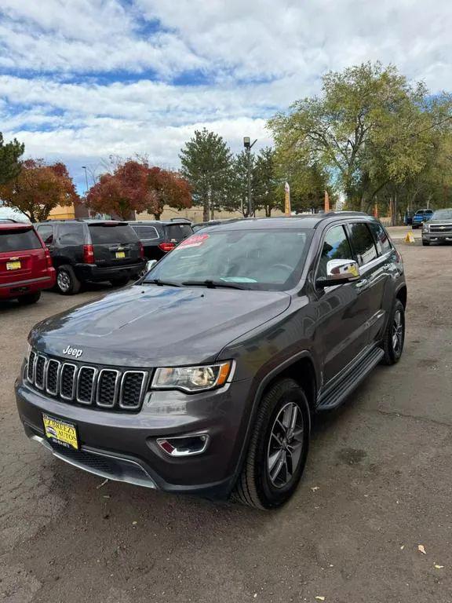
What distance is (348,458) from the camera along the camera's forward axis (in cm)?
323

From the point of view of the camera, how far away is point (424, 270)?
12812 mm

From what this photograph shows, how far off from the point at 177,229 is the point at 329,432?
10968 millimetres

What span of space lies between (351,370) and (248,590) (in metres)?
2.08

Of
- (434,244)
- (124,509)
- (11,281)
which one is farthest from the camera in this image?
(434,244)

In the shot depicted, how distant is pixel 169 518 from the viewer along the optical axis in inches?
104

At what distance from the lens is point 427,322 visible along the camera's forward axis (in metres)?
7.03

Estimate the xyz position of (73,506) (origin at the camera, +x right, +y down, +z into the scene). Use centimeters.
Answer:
(-95, 128, 279)

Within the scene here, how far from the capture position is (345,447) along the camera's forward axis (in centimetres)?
338

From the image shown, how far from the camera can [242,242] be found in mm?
3834

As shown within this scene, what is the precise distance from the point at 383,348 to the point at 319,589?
310 cm

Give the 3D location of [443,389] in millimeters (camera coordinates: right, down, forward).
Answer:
(2143, 861, 4398)

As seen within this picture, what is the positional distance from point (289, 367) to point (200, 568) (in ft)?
3.83

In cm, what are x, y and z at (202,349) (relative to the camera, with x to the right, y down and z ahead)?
(-12, 25, 229)

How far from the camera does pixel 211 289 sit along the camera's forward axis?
328cm

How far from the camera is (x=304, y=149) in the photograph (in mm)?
34125

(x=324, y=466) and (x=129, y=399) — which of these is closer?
(x=129, y=399)

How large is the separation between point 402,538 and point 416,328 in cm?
475

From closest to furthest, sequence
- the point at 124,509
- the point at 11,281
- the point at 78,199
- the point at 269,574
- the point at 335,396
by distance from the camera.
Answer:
1. the point at 269,574
2. the point at 124,509
3. the point at 335,396
4. the point at 11,281
5. the point at 78,199

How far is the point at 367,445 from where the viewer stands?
3.40m

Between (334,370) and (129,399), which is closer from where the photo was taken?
(129,399)

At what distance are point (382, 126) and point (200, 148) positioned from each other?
33.4m

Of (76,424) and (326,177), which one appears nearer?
(76,424)
